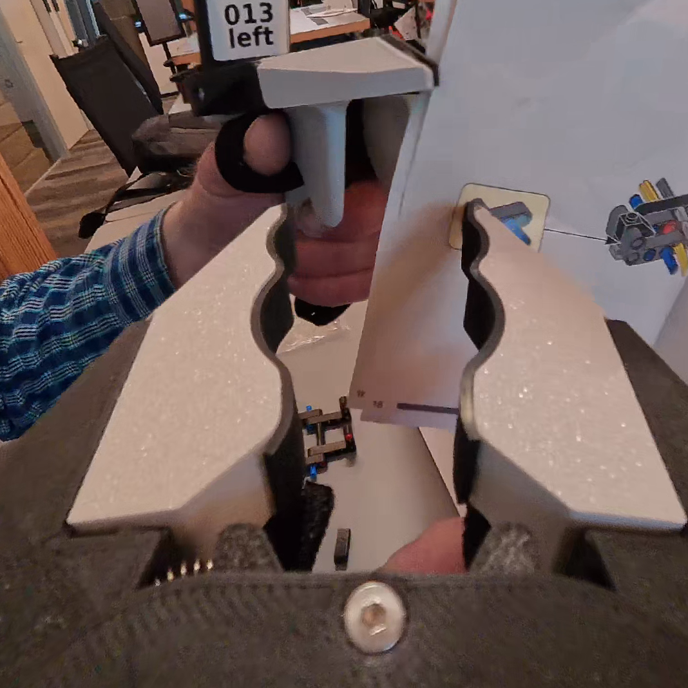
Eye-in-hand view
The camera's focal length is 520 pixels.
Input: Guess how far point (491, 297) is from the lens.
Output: About 97 mm.
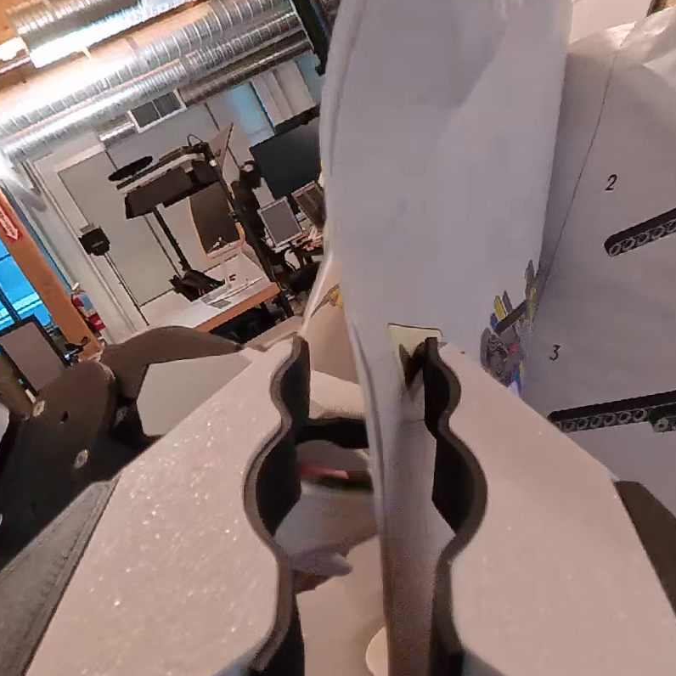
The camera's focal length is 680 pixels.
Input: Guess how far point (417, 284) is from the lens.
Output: About 138 mm.
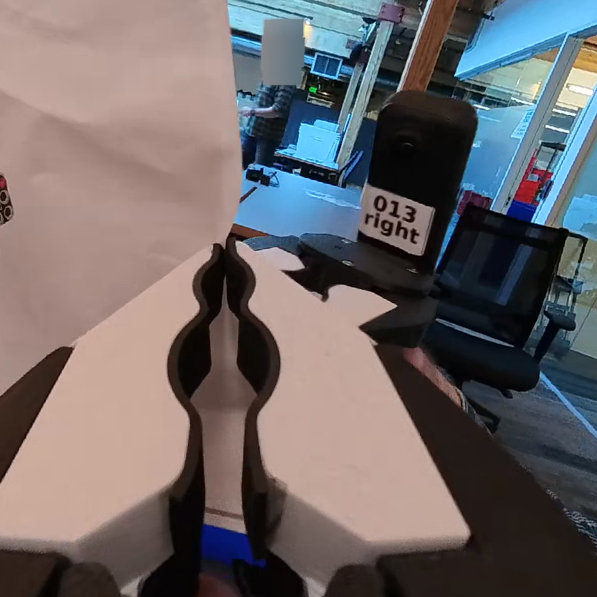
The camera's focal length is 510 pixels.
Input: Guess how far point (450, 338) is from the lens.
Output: About 2256 mm.
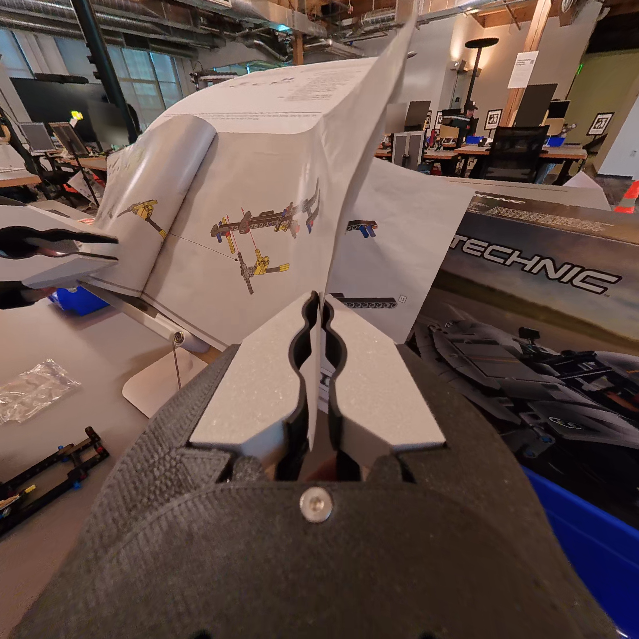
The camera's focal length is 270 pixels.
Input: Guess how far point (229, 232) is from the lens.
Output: About 238 mm.
